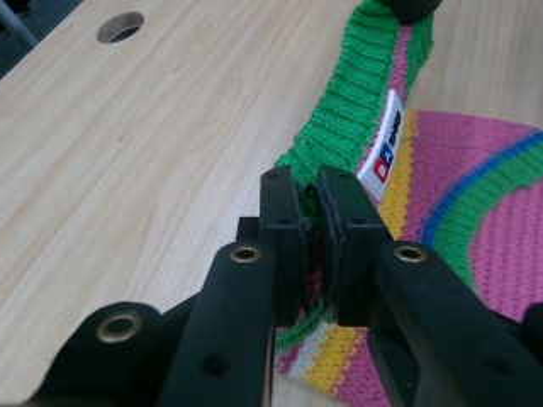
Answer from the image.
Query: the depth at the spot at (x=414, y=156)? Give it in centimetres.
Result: 20.5 cm.
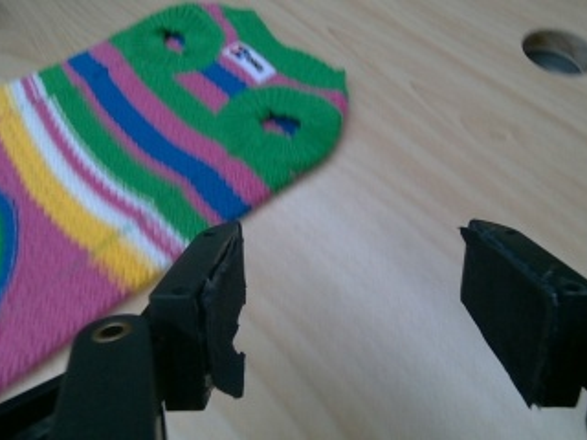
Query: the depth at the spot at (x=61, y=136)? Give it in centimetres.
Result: 22.6 cm.
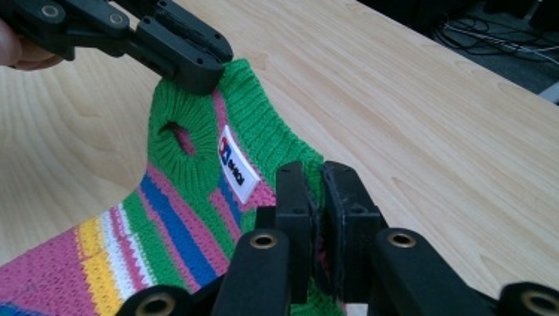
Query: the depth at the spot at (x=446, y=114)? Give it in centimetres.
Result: 28.3 cm.
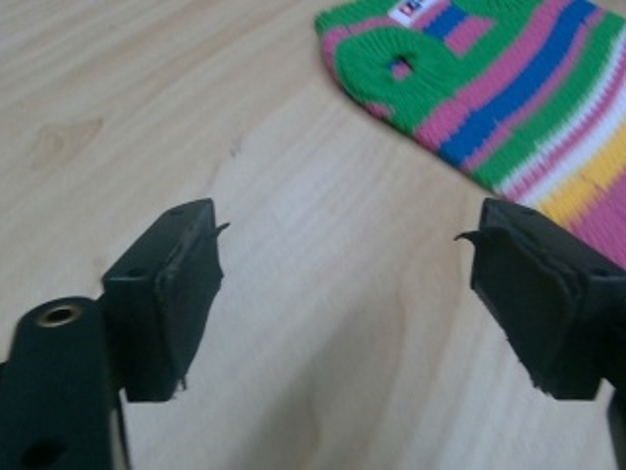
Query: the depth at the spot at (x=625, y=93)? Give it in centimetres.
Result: 22.0 cm.
